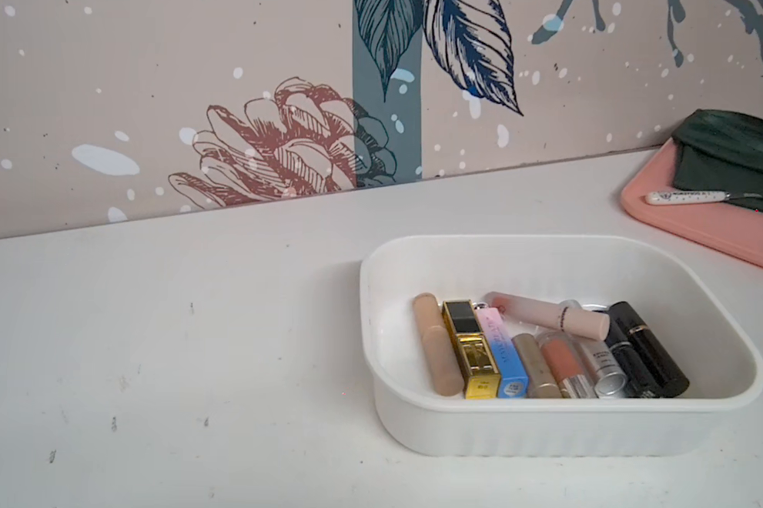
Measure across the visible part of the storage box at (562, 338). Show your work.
Actual size ≈ 16.4 cm
Edge pixels: (562, 235), (562, 456)
Size in pixels = 456 - 235 = 221 px
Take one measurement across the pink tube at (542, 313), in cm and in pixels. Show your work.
Actual size ≈ 9.4 cm
Edge pixels: (483, 300), (608, 328)
Size in pixels = √((608 - 483)² + (328 - 300)²) = 128 px
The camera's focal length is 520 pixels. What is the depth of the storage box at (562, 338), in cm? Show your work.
Distance = focal length · actual size / size in pixels = 520 · 16.4 / 221 = 38.6 cm
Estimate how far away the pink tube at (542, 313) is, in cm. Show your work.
Distance = focal length · actual size / size in pixels = 520 · 9.4 / 128 = 38.2 cm
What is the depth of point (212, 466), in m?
0.33
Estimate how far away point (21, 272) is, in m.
0.48
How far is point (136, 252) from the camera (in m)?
0.51
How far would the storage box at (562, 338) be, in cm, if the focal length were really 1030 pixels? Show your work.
Distance = focal length · actual size / size in pixels = 1030 · 16.4 / 221 = 76.4 cm
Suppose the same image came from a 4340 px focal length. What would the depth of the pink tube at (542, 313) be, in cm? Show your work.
Distance = focal length · actual size / size in pixels = 4340 · 9.4 / 128 = 318.7 cm
